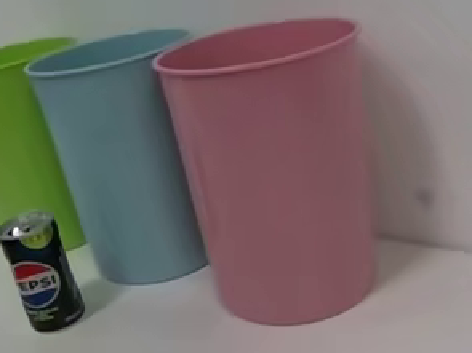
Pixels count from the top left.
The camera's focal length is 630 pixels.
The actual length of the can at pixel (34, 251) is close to 4.4 in.
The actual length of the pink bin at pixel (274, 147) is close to 10.4 in.
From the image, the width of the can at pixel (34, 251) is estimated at 1.9 in.
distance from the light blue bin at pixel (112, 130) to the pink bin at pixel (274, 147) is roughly 6.7 in
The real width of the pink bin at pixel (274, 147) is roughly 5.7 in.
